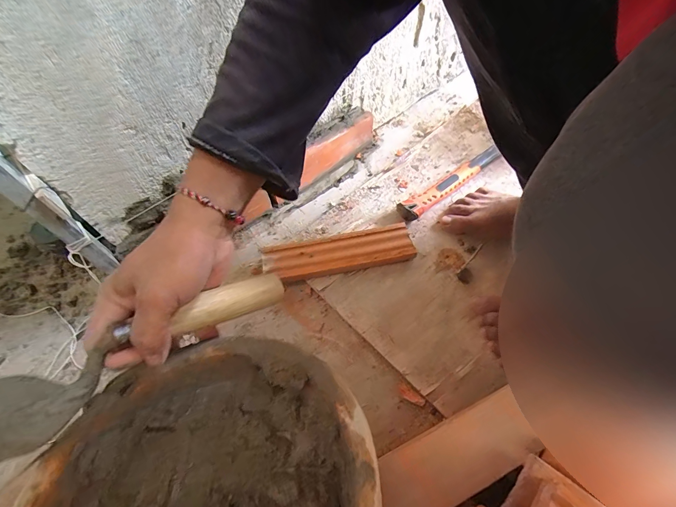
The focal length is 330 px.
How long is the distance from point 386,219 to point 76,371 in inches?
19.50

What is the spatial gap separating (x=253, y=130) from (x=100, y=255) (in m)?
0.299

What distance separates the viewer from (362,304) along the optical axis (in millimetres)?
473

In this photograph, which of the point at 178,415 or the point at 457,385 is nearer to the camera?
the point at 178,415

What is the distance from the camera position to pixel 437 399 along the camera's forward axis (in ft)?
1.334

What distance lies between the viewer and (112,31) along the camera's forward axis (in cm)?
30.8

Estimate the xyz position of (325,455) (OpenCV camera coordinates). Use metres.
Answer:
(-0.010, 0.174, 0.289)

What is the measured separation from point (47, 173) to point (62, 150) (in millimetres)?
30

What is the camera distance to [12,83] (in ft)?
0.934

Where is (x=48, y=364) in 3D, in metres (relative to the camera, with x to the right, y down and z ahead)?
(-0.394, 0.152, 0.456)

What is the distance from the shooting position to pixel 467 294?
1.554 ft

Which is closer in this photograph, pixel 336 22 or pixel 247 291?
pixel 336 22

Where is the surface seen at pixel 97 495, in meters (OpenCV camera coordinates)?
(-0.187, 0.188, 0.260)

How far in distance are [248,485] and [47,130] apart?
0.377 meters

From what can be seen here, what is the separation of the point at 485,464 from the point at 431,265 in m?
0.262

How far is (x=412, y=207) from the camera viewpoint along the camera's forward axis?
529mm

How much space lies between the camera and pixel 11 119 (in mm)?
300

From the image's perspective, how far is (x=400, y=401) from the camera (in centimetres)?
41.5

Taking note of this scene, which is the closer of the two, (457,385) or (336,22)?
(336,22)

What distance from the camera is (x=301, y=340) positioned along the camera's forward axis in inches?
17.98

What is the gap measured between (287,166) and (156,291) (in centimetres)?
13.9

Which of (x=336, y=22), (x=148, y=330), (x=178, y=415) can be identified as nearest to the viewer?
(x=148, y=330)

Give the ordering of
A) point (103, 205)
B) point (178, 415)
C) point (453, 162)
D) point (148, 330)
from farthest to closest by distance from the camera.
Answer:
point (453, 162) > point (103, 205) > point (178, 415) > point (148, 330)
